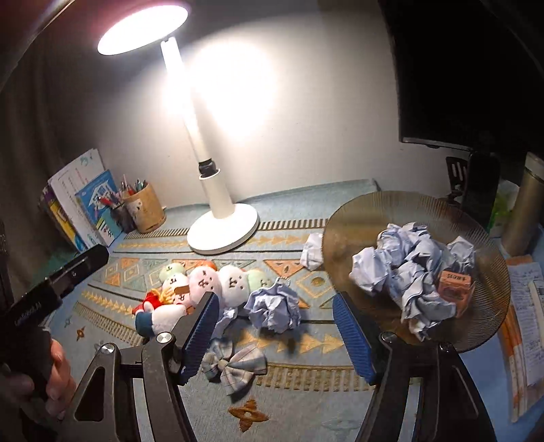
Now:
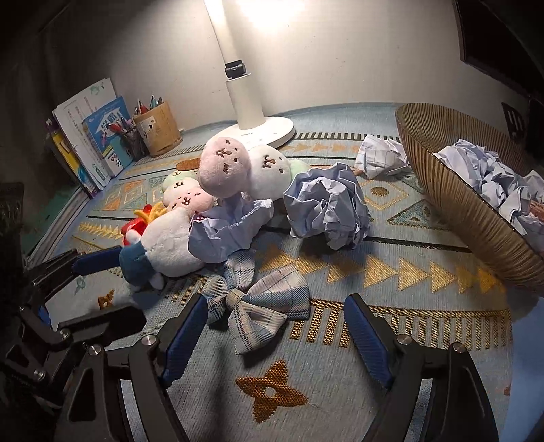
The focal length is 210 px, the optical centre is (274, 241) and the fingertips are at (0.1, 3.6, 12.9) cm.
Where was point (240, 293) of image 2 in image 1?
[225, 362]
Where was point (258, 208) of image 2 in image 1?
[226, 317]
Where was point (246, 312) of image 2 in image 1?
[230, 372]
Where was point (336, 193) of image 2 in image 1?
[273, 308]
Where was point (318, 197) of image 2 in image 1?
[264, 308]
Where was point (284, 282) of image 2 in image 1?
[250, 354]
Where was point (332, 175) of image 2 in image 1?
[273, 291]
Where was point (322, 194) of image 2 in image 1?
[266, 308]
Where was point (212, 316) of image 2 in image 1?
[210, 375]
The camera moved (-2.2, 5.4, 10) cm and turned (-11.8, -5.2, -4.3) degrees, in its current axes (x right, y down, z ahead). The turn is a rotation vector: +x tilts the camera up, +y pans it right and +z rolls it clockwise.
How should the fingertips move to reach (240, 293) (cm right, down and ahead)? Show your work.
Match in image 1: (225, 362)
Lens distortion: too large to triangulate
Depth ≈ 13.4 cm
Right of the camera ≈ -2.2 cm
Down from the camera ≈ 3.5 cm
From the fingertips = (right, down, depth) − fingertips = (-2.2, 3.5, 13.4) − (0.1, 3.6, 12.9) = (-2.3, -0.1, 0.5) cm
Between the fingers? maybe
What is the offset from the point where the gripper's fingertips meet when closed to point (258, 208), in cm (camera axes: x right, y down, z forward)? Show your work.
Match in image 1: (226, 317)
Lens distortion: too large to triangulate
Depth ≈ 15.0 cm
Right of the camera = (x − centre x) × depth ÷ focal length = (258 − 274) × 15.0 ÷ 210 = -1.1 cm
Down from the camera = (y − centre y) × depth ÷ focal length = (208 − 241) × 15.0 ÷ 210 = -2.4 cm
From the fingertips = (right, down, depth) − fingertips = (-1.1, -2.4, 15.0) − (0.1, 3.6, 12.9) = (-1.2, -6.0, 2.1) cm
Between the fingers? no
